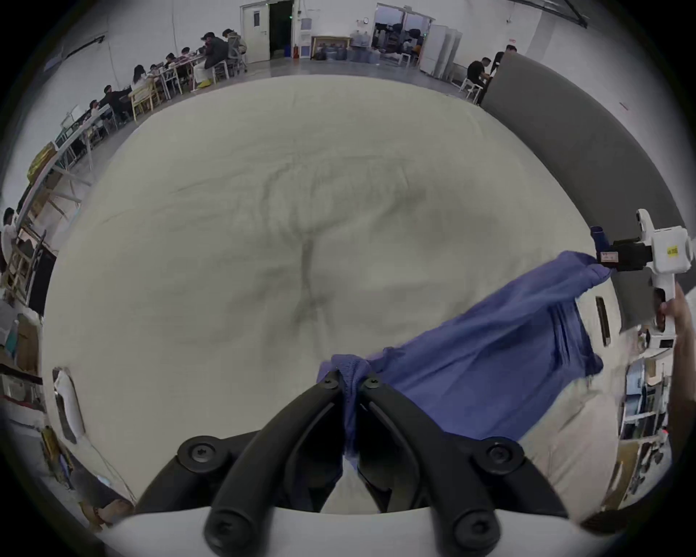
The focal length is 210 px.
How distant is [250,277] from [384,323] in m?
0.166

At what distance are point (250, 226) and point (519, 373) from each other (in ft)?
1.427

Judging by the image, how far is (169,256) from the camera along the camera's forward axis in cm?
22.8

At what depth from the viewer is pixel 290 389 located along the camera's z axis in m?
0.187

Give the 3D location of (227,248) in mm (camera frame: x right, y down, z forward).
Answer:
(-160, -40, 242)

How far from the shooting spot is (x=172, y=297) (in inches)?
8.10

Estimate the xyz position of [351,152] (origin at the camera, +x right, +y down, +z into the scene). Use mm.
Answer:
(7, -246, 354)

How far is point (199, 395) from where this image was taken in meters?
0.169

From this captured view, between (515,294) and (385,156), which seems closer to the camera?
(515,294)

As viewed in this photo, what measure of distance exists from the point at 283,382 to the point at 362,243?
192 millimetres

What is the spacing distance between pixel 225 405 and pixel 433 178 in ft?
1.587

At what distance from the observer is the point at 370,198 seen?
30.4 cm

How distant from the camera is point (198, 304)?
0.208 metres

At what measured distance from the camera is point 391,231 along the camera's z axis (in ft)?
0.918

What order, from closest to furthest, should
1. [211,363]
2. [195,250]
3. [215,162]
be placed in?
[211,363] → [195,250] → [215,162]

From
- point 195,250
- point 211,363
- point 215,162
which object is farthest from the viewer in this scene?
point 215,162

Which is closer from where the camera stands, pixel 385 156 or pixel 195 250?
pixel 195 250

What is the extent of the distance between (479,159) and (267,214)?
0.554m

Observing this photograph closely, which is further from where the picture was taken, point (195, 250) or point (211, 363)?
point (195, 250)

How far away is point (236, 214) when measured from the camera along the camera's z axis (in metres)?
0.267

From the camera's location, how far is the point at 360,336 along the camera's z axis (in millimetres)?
217

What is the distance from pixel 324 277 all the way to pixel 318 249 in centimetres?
3.9

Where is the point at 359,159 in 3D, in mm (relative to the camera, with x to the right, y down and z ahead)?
(20, -226, 347)
